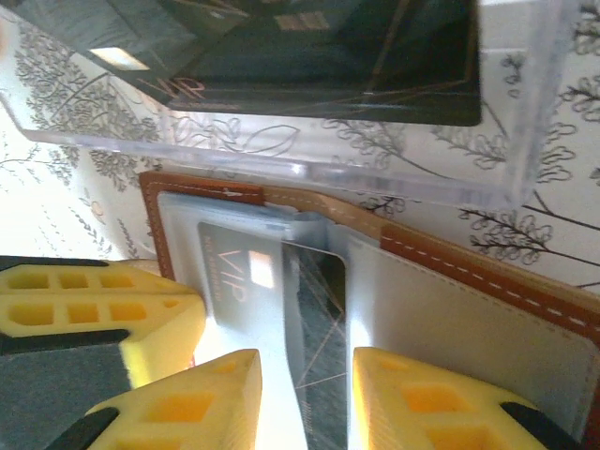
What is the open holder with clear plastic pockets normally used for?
It is normally used for storing and carrying cards.

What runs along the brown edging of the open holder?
A line of pale stitching runs along the brown edging.

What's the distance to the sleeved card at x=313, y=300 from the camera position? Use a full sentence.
The sleeved card at x=313, y=300 appears at a camera distance of 4.1 inches.

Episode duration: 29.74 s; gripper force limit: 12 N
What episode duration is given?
The episode duration given is 29.74 s.

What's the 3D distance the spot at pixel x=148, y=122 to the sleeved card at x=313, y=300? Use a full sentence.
The 3D distance between the spot at pixel x=148, y=122 and the sleeved card at x=313, y=300 comes to 3.3 inches.

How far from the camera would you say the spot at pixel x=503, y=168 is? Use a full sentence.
Seen from the camera, the spot at pixel x=503, y=168 lies at a depth of 3.0 inches.

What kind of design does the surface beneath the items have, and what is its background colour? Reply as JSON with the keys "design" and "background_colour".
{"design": "plants", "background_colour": "white"}

